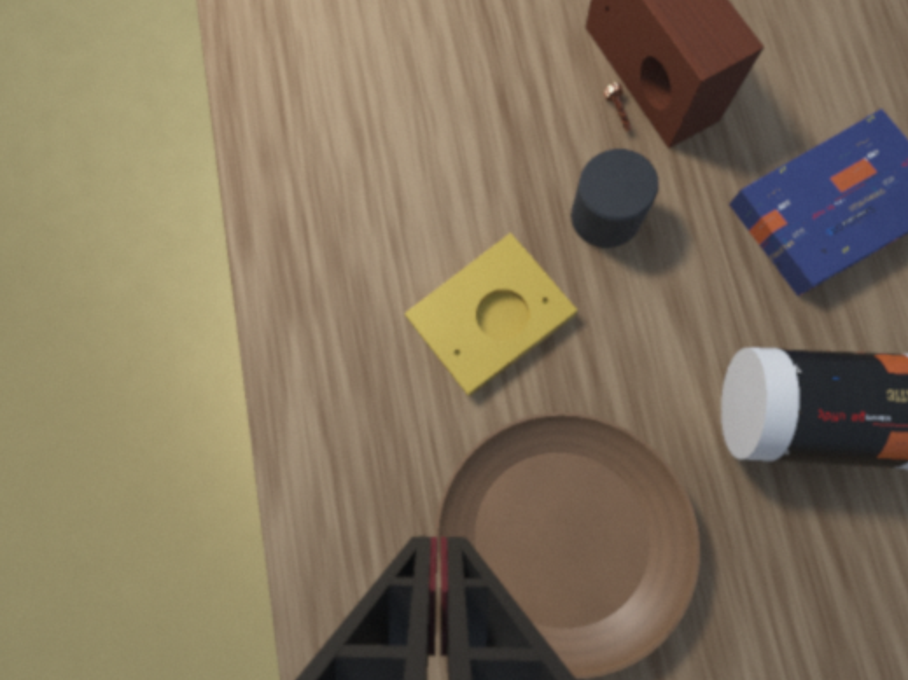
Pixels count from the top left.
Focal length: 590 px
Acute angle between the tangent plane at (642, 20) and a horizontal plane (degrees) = 90
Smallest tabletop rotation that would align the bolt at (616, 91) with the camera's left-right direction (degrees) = 73
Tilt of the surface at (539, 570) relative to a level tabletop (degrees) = 0
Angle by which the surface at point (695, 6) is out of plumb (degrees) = 90
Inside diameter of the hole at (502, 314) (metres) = 0.03
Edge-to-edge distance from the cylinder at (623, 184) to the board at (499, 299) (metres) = 0.04
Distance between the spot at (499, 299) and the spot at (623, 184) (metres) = 0.10
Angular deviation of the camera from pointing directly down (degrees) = 15
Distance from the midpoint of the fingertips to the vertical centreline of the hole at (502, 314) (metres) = 0.13
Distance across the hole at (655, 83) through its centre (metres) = 0.03
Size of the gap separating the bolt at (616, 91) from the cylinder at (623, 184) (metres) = 0.04
